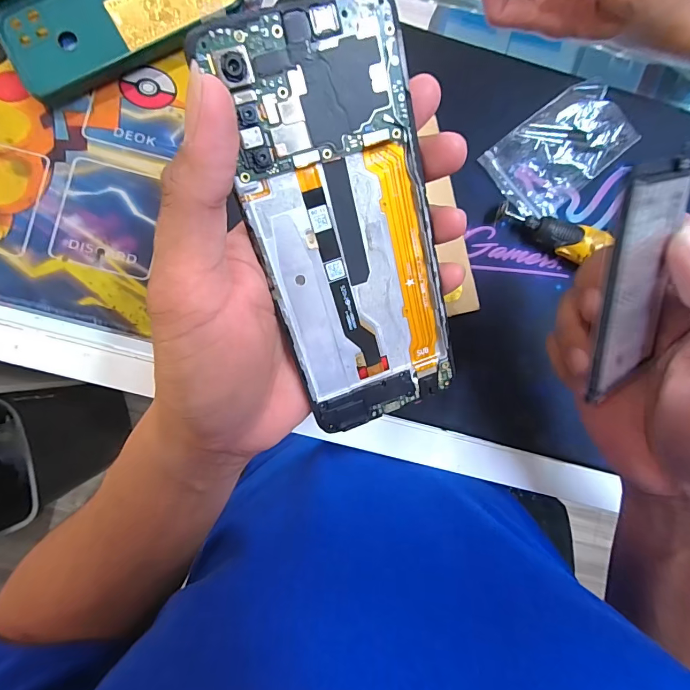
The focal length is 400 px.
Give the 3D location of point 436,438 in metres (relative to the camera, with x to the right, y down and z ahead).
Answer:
(0.069, 0.071, 0.299)

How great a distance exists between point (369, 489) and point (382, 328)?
122 millimetres

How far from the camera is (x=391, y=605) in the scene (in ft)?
0.570

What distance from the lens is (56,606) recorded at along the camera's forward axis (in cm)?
22.3

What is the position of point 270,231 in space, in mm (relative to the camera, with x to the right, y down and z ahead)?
(-29, -45, 155)

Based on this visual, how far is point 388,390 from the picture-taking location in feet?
0.632

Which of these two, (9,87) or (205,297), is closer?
(205,297)

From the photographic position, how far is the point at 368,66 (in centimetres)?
13.9

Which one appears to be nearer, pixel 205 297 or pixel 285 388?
pixel 205 297

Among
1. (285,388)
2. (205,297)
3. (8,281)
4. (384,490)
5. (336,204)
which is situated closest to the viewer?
(205,297)

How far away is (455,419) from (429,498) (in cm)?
7.1

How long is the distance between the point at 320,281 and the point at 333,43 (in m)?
0.083

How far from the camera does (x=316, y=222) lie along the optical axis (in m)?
0.158

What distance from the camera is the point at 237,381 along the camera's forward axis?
147mm

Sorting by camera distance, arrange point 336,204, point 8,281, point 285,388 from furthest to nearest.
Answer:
point 8,281 → point 285,388 → point 336,204

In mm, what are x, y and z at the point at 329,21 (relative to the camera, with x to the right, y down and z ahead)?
(-5, -108, 132)

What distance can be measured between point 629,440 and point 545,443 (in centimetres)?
9.8

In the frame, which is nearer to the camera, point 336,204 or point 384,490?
point 336,204

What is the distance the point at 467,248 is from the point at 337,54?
19.4 cm

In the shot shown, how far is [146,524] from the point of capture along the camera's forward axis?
0.202 metres

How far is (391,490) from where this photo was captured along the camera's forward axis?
0.256m

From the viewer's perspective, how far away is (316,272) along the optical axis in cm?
16.6

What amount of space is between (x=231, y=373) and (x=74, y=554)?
0.571 ft
